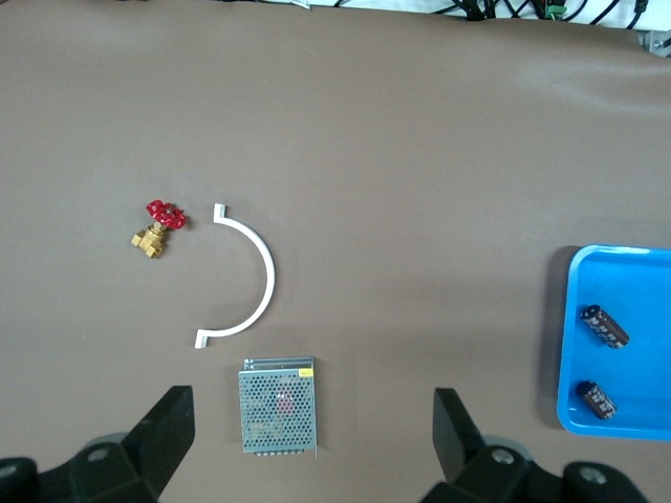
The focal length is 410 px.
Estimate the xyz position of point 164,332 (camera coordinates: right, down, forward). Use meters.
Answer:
(-0.245, 0.108, 0.568)

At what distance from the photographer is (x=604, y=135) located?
1.898 feet

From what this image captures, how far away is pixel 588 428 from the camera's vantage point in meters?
0.56

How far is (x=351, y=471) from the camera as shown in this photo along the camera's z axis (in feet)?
1.90

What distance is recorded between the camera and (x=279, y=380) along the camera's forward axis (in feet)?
1.75

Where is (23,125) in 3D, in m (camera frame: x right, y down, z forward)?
(-0.436, -0.181, 0.557)

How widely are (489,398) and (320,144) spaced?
17.16 inches

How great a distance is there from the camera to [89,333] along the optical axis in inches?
22.25

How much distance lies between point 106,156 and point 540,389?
27.51 inches

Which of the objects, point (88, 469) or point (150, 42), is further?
point (150, 42)

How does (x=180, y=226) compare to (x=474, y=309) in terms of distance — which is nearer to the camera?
(x=180, y=226)

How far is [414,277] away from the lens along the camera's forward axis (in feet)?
1.89

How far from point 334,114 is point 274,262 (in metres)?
0.22

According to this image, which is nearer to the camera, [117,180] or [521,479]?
[521,479]

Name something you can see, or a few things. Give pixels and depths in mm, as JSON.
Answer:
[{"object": "white curved bracket", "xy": [271, 276], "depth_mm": 548}, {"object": "perforated metal power supply", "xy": [278, 408], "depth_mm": 538}, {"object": "red handwheel", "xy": [175, 220], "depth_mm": 533}]

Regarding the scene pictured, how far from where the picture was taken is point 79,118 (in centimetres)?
55.9

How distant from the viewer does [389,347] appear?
22.69 inches

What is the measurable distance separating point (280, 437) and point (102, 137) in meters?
0.48
